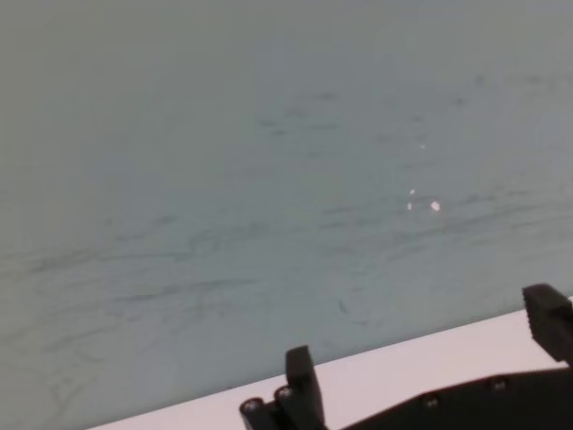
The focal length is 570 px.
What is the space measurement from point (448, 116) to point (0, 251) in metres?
0.402

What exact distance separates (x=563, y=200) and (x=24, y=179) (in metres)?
0.497

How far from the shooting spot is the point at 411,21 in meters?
0.506

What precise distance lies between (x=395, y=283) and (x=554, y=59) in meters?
0.261

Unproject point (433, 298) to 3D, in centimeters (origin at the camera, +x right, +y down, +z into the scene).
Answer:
(14.4, 8.1, 55.2)

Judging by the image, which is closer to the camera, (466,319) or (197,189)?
(197,189)

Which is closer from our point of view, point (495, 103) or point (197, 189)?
point (197, 189)

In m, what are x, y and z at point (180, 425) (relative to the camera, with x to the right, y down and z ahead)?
(-0.086, 0.171, 0.459)

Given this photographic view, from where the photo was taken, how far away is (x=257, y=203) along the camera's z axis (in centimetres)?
49.7

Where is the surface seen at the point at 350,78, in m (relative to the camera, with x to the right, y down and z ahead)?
(0.056, -0.119, 0.501)

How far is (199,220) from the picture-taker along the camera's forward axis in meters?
0.487

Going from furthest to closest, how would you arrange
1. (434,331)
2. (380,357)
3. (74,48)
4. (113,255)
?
(434,331), (380,357), (113,255), (74,48)

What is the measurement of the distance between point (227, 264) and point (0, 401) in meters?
0.216

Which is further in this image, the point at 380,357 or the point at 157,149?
the point at 380,357

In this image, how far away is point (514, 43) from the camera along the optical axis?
532mm

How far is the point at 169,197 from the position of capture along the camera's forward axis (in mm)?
479

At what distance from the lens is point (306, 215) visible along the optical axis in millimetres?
509

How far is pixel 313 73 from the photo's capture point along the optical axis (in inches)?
19.40

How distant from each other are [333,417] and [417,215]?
0.673ft

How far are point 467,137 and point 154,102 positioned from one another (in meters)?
0.287

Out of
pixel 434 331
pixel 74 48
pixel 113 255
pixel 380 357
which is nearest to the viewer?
pixel 74 48

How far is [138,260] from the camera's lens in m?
0.479

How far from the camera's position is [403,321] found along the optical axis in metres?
0.547
